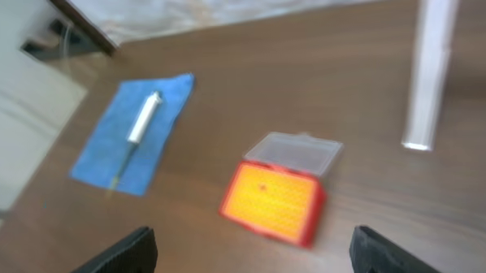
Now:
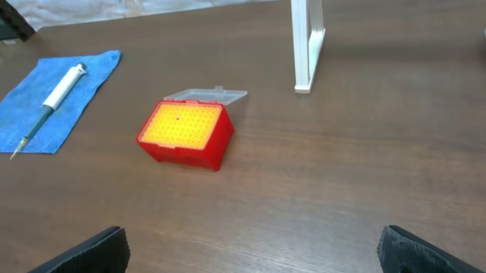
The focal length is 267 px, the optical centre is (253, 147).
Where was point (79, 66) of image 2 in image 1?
[155, 94]
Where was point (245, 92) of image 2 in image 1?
[340, 144]
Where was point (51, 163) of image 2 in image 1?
[140, 207]
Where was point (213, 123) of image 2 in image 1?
[306, 203]
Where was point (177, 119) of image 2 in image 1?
[263, 187]
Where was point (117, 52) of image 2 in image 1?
[189, 76]
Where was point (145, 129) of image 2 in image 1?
[228, 198]
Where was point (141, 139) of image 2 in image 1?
[224, 211]
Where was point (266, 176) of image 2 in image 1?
hidden
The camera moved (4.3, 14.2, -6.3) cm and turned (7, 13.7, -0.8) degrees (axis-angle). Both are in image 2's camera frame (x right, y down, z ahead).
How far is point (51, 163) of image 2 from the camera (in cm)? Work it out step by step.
Match in image 1: (140, 207)
Lens distortion: small
Without the rotation = (140, 207) rotated by (-7, -13.7, 0.8) degrees = (46, 252)
Shift in y = 252 - 163 = 89 px
Pixels from centre = 252 - 147 = 105 px
Depth = (focal length × move down - pixels from centre × move ahead) / shift = (267 × 14.2 - 105 × (-6.3)) / 89 = (3791.4 - (-661.5)) / 89 = 4452.9 / 89 = 50.0 cm
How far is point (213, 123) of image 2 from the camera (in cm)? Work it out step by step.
Match in image 1: (306, 203)
Lens distortion: small
Without the rotation = (306, 203) rotated by (-7, -13.7, 0.8) degrees = (241, 237)
Shift in y = 237 - 123 = 114 px
Pixels from centre = 237 - 147 = 90 px
Depth = (focal length × move down - pixels from centre × move ahead) / shift = (267 × 14.2 - 90 × (-6.3)) / 114 = (3791.4 - (-567)) / 114 = 4358.4 / 114 = 38.2 cm
